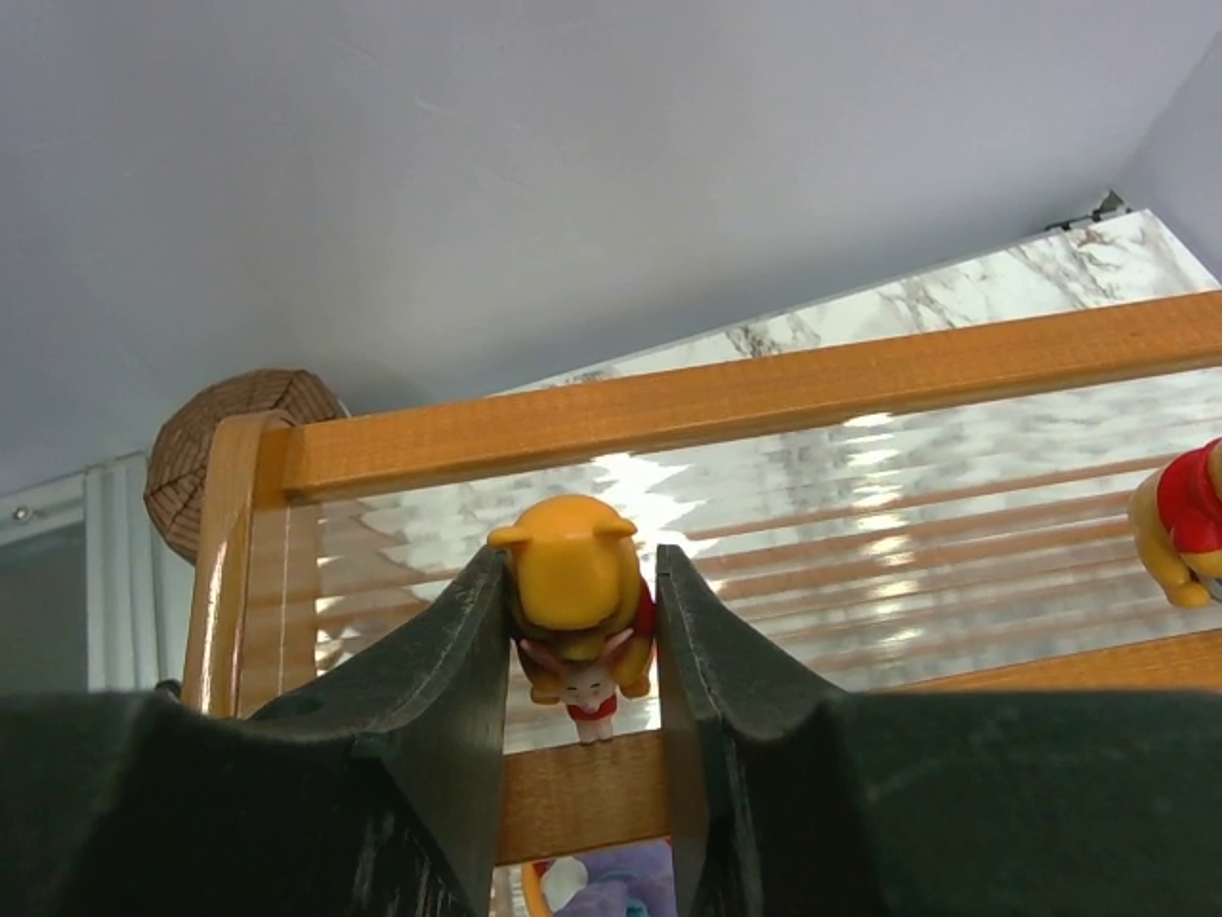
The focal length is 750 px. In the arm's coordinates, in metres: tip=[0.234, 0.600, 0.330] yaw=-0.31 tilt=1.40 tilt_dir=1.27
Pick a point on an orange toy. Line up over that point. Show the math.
Orange toy: at (575, 564)
Going straight down, the gripper lands at: (585, 561)
Gap right in the picture ~ 0.000 m
Gap up in the picture ~ -0.010 m
Picture right, in the arm's axes = (cos(yaw), sin(yaw)) = (cos(-0.31), sin(-0.31)) = (0.952, -0.305)
Picture up, in the arm's axes = (-sin(yaw), cos(yaw)) = (0.305, 0.952)
Move = gap right * picture right + gap up * picture up = 0.000 * (0.952, -0.305) + (-0.010) * (0.305, 0.952) = (-0.003, -0.010) m
Goal = tip + move = (0.234, 0.600) + (-0.003, -0.010) = (0.231, 0.590) m
Distance to move = sqrt((-0.003)**2 + (-0.010)**2) = 0.010 m
Lined up before moving (within 0.02 m)? 0.010 < 0.02, so yes
